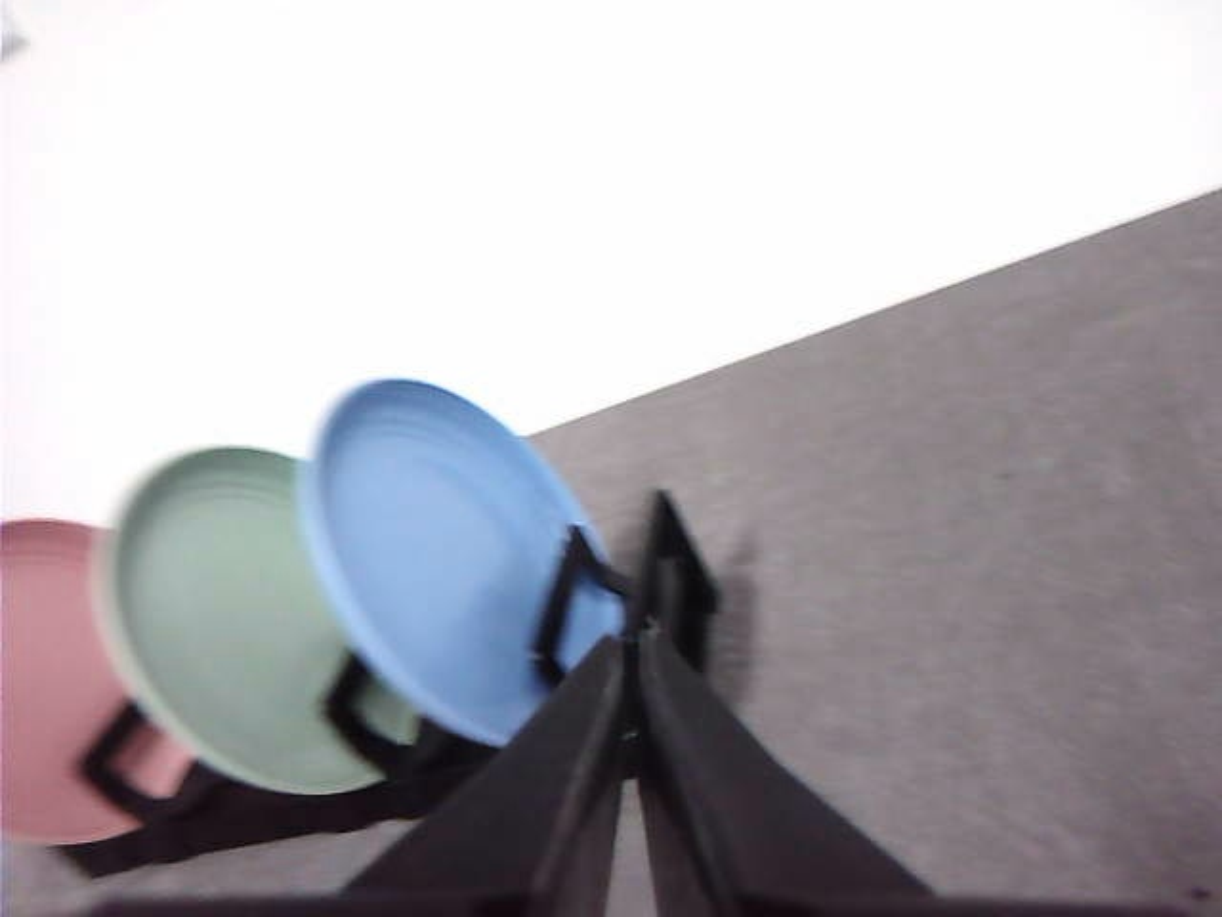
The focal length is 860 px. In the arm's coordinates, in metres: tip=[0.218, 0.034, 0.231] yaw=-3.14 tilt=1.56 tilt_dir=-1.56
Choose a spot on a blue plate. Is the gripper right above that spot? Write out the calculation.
Blue plate: at (449, 554)
Spot straight below the gripper: below the image
Offset right in the image ~ -0.142 m
Offset up in the image ~ 0.281 m
Image right, in the arm's axes = (cos(yaw), sin(yaw)) = (cos(-3.14), sin(-3.14)) = (-1.000, -0.002)
Image up, in the arm's axes = (-sin(yaw), cos(yaw)) = (0.002, -1.000)
Move = offset right * image right + offset up * image up = -0.142 * (-1.000, -0.002) + 0.281 * (0.002, -1.000) = (0.143, -0.281) m
New position = tip + move = (0.218, 0.034) + (0.143, -0.281) = (0.361, -0.247) m
Length of the move = sqrt(0.143**2 + (-0.281)**2) = 0.315 m
Lined up (within 0.02 m)? 0.315 >= 0.02, so no
